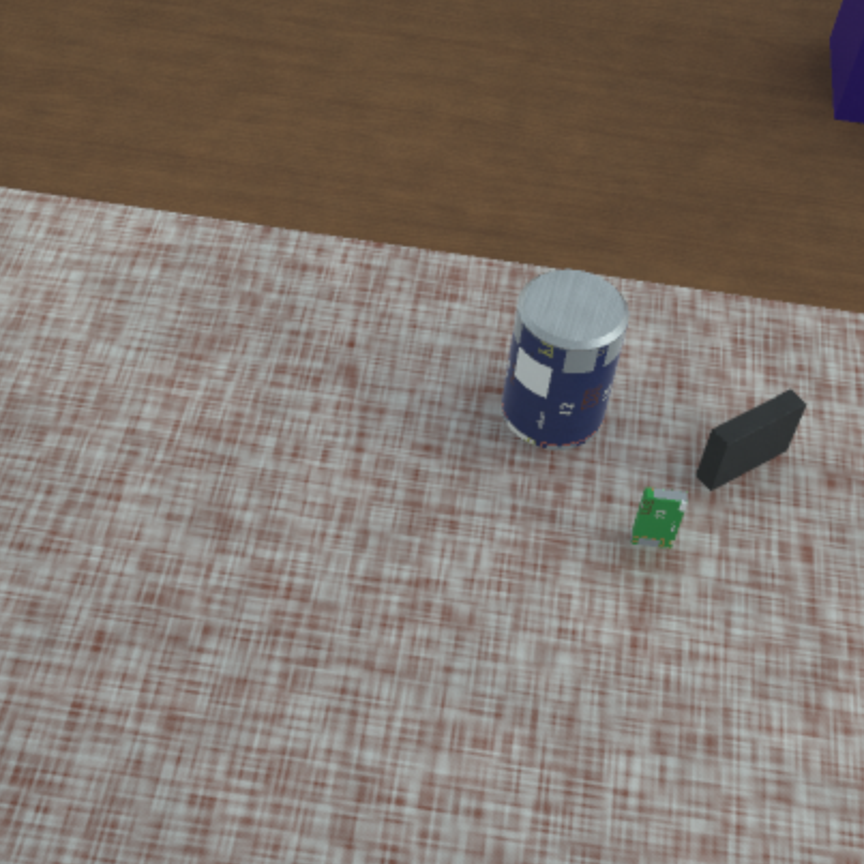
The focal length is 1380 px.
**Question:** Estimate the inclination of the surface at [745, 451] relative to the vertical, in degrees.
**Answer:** about 0°

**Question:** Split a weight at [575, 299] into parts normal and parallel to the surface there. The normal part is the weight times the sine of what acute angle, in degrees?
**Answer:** about 90°

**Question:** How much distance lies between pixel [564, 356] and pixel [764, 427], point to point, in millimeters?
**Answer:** about 150 mm

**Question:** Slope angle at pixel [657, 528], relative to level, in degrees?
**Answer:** about 90°

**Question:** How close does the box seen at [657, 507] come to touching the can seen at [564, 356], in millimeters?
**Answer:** about 78 mm

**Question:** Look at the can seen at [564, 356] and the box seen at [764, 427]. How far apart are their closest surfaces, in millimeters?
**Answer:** about 75 mm

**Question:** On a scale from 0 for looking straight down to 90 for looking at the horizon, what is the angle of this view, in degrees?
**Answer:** about 40°

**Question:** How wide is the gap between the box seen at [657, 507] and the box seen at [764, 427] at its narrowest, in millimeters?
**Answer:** about 52 mm

